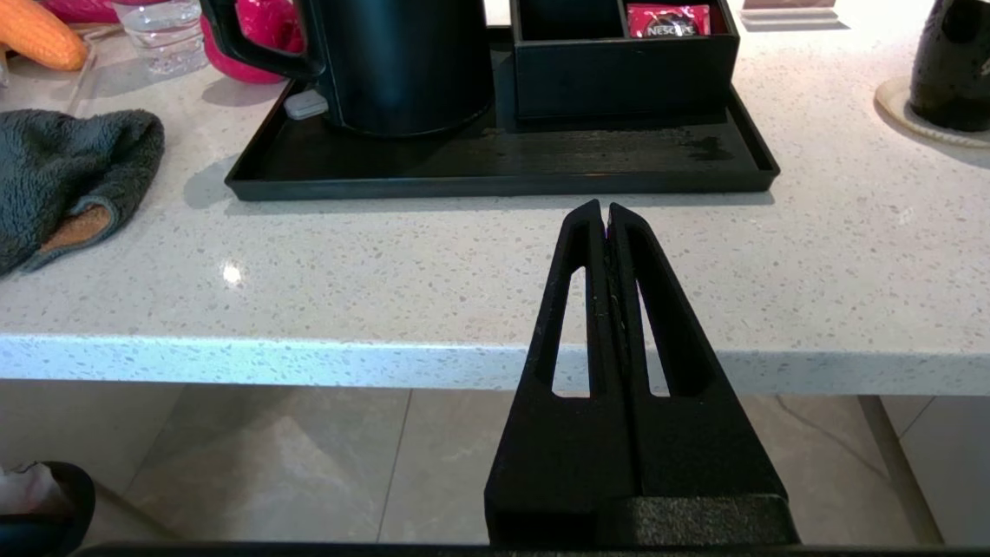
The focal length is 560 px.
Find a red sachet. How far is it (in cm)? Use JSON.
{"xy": [657, 20], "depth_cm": 45.1}
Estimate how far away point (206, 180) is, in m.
0.386
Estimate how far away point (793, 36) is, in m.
0.552
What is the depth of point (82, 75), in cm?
48.9
